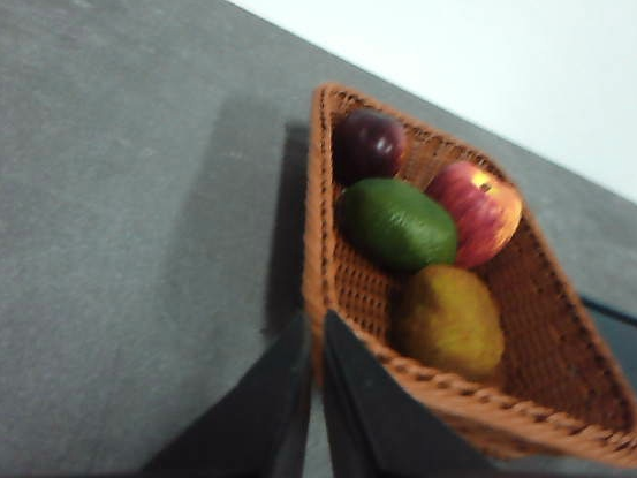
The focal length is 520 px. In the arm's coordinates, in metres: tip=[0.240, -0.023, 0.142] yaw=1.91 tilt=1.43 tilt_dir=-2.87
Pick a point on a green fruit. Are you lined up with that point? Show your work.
Green fruit: pixel (397, 225)
Going straight down, the gripper lands: below the image
Gap right in the image ~ 0.082 m
Gap up in the image ~ 0.184 m
Image right, in the arm's axes = (cos(yaw), sin(yaw)) = (cos(1.91), sin(1.91)) = (-0.333, 0.943)
Image up, in the arm's axes = (-sin(yaw), cos(yaw)) = (-0.943, -0.333)
Move = gap right * image right + gap up * image up = 0.082 * (-0.333, 0.943) + 0.184 * (-0.943, -0.333) = (-0.201, 0.016) m
New position = tip + move = (0.240, -0.023) + (-0.201, 0.016) = (0.039, -0.007) m
Length of the move = sqrt((-0.201)**2 + 0.016**2) = 0.202 m
Lined up (within 0.02 m)? 0.202 >= 0.02, so no
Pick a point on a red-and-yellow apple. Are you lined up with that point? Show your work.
Red-and-yellow apple: pixel (476, 212)
Going straight down, the gripper lands: below the image
Gap right in the image ~ 0.139 m
Gap up in the image ~ 0.216 m
Image right, in the arm's axes = (cos(yaw), sin(yaw)) = (cos(1.91), sin(1.91)) = (-0.333, 0.943)
Image up, in the arm's axes = (-sin(yaw), cos(yaw)) = (-0.943, -0.333)
Move = gap right * image right + gap up * image up = 0.139 * (-0.333, 0.943) + 0.216 * (-0.943, -0.333) = (-0.250, 0.059) m
New position = tip + move = (0.240, -0.023) + (-0.250, 0.059) = (-0.010, 0.036) m
Length of the move = sqrt((-0.250)**2 + 0.059**2) = 0.257 m
Lined up (within 0.02 m)? 0.257 >= 0.02, so no
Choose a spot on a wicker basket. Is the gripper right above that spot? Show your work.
Wicker basket: pixel (326, 225)
Going straight down, the gripper lands: below the image
Gap right in the image ~ 0.027 m
Gap up in the image ~ 0.138 m
Image right, in the arm's axes = (cos(yaw), sin(yaw)) = (cos(1.91), sin(1.91)) = (-0.333, 0.943)
Image up, in the arm's axes = (-sin(yaw), cos(yaw)) = (-0.943, -0.333)
Move = gap right * image right + gap up * image up = 0.027 * (-0.333, 0.943) + 0.138 * (-0.943, -0.333) = (-0.139, -0.020) m
New position = tip + move = (0.240, -0.023) + (-0.139, -0.020) = (0.101, -0.043) m
Length of the move = sqrt((-0.139)**2 + (-0.020)**2) = 0.140 m
Lined up (within 0.02 m)? 0.140 >= 0.02, so no
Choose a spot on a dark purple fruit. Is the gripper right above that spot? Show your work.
Dark purple fruit: pixel (369, 145)
Going straight down, the gripper lands: below the image
Gap right in the image ~ 0.063 m
Gap up in the image ~ 0.265 m
Image right, in the arm's axes = (cos(yaw), sin(yaw)) = (cos(1.91), sin(1.91)) = (-0.333, 0.943)
Image up, in the arm's axes = (-sin(yaw), cos(yaw)) = (-0.943, -0.333)
Move = gap right * image right + gap up * image up = 0.063 * (-0.333, 0.943) + 0.265 * (-0.943, -0.333) = (-0.271, -0.029) m
New position = tip + move = (0.240, -0.023) + (-0.271, -0.029) = (-0.031, -0.052) m
Length of the move = sqrt((-0.271)**2 + (-0.029)**2) = 0.273 m
Lined up (within 0.02 m)? 0.273 >= 0.02, so no
